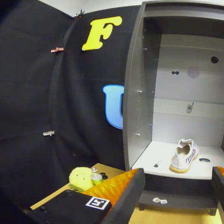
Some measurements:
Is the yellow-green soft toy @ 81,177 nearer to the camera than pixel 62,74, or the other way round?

The yellow-green soft toy @ 81,177 sits closer.

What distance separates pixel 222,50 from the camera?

Close to 44.4 cm.

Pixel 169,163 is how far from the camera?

Estimated at 44.3 cm.

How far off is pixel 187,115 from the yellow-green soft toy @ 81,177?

Roughly 67.6 cm in a straight line.

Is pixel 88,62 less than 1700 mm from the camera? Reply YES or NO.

YES

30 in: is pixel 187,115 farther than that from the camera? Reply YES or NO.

NO

